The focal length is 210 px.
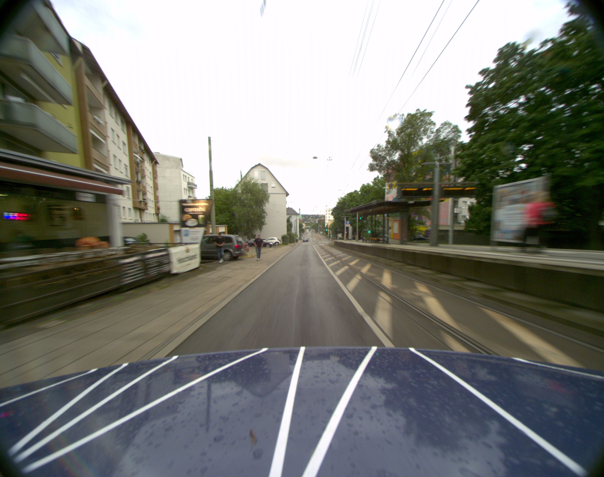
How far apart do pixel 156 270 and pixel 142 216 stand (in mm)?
35192

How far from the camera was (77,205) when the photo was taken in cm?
745

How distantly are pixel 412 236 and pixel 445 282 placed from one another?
88.0 feet

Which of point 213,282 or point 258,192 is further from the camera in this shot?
point 258,192

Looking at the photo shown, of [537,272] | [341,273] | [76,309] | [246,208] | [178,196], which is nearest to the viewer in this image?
[76,309]

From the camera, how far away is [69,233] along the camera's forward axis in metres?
8.69

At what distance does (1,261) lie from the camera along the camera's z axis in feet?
18.3

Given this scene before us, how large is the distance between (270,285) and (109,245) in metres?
6.83

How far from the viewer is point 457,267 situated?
8095 millimetres

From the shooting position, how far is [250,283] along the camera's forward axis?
8.01m

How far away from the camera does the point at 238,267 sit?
1177cm

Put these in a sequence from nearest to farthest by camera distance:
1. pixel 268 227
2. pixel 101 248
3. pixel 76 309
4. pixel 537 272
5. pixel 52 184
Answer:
1. pixel 76 309
2. pixel 537 272
3. pixel 52 184
4. pixel 101 248
5. pixel 268 227

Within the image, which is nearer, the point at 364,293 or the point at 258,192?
the point at 364,293

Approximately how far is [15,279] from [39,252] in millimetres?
1080

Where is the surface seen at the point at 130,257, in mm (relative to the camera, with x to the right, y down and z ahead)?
(-6692, 627, 8218)

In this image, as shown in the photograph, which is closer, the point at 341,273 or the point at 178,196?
the point at 341,273

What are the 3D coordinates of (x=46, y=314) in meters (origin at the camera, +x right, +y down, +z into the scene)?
(-4.98, 1.42, 4.11)

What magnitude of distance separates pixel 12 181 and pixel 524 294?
11.4 meters

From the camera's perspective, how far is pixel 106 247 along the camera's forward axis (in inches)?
335

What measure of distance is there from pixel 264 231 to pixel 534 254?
4328 centimetres

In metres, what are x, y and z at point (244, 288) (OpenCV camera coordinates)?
(-2.00, 1.61, 7.18)

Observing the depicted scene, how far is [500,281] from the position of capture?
205 inches

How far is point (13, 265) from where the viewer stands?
5756 mm
